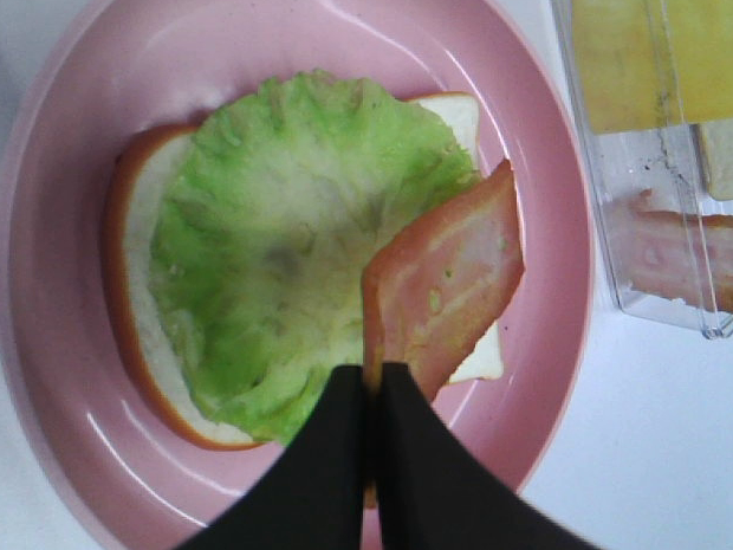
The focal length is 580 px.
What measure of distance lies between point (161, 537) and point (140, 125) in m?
0.113

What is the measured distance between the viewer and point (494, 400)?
241 millimetres

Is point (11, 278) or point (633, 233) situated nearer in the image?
point (11, 278)

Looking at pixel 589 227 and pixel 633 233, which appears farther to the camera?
pixel 633 233

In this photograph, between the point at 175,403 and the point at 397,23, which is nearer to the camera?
the point at 175,403

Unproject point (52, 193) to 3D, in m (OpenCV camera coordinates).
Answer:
(-0.078, -0.020, 0.146)

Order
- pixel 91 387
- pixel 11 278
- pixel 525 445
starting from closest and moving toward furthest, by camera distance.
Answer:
pixel 11 278 < pixel 91 387 < pixel 525 445

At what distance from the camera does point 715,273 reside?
255 mm

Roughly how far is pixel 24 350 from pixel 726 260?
0.258 metres

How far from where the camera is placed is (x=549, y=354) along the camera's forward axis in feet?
0.795

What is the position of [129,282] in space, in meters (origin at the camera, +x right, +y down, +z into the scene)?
(-0.060, 0.002, 0.149)

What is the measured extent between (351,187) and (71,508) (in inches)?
4.35

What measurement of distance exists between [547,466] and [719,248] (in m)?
0.124

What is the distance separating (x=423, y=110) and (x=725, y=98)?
0.126 m

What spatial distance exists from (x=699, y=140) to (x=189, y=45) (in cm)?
30.2

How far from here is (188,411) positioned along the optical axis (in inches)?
6.21

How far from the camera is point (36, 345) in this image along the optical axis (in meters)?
0.138

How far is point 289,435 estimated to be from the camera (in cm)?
17.3

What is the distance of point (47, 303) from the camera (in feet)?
0.472

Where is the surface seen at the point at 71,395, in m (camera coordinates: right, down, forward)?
(-0.073, 0.030, 0.147)

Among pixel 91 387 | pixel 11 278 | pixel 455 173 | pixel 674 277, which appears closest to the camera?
pixel 11 278

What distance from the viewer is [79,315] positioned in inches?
6.01

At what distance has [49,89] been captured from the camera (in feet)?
0.437
